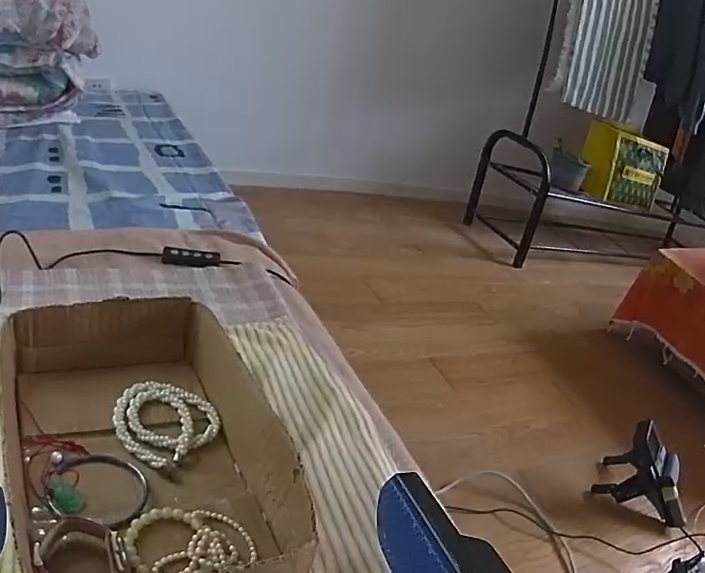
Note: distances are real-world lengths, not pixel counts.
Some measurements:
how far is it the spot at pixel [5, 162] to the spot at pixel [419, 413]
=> 35.1 inches
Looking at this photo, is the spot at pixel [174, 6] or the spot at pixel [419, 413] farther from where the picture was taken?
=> the spot at pixel [174, 6]
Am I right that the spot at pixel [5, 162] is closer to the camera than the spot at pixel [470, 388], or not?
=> yes
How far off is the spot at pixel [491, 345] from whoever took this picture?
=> 54.4 inches
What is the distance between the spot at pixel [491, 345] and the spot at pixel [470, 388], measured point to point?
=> 8.2 inches
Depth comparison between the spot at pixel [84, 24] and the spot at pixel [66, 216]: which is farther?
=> the spot at pixel [84, 24]
